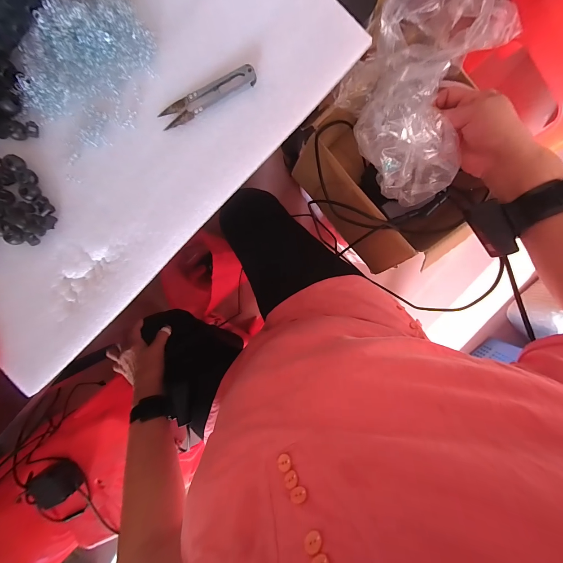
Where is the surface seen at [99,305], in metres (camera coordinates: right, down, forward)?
(-0.204, 0.027, 0.298)

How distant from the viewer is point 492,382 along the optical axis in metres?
0.199

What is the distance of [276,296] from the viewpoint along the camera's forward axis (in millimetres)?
570

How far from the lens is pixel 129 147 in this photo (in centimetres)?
27.3

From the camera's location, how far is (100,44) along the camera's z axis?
257mm

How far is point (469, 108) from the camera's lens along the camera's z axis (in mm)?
313

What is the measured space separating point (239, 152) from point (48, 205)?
0.214 meters

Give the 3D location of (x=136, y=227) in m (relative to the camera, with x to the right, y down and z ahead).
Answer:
(-0.155, -0.057, 0.285)

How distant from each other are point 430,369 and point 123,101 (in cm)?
38.5

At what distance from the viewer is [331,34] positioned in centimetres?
24.5

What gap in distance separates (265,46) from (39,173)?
0.888 ft

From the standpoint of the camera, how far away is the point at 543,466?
14.4 cm

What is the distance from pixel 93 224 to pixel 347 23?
31.7 cm

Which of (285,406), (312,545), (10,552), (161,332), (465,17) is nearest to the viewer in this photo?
(312,545)

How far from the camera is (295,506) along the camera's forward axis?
0.196m

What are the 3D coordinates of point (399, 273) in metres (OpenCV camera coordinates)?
(0.445, -0.030, 1.000)

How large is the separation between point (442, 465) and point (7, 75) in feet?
1.643

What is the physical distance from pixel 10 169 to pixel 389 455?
43.8 cm

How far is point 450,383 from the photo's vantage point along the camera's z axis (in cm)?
20.7

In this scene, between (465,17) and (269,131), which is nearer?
(269,131)

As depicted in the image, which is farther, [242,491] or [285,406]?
[285,406]

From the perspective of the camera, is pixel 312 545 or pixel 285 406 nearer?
pixel 312 545

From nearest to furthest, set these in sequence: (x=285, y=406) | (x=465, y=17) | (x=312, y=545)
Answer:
(x=312, y=545), (x=285, y=406), (x=465, y=17)
